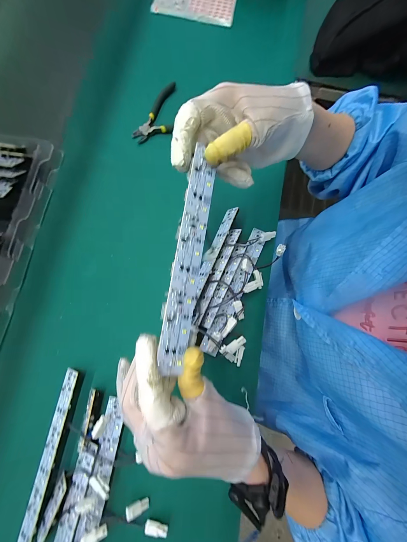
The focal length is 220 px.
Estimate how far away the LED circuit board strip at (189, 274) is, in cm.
17.8
